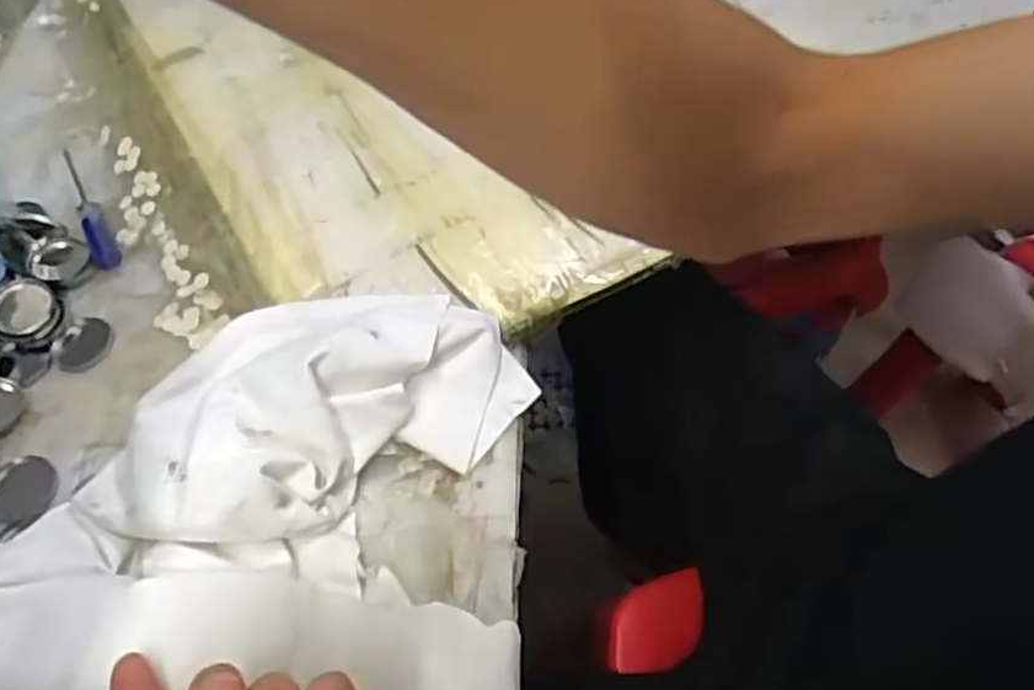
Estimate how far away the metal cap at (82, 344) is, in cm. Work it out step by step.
Endpoints: (52, 345), (112, 345)
True size: about 3.3 cm
Size in the image = 112 - 52 = 60 px
Focal length: about 780 px
Depth = focal length * true size / size in the image = 780 * 3.3 / 60 = 42.9 cm
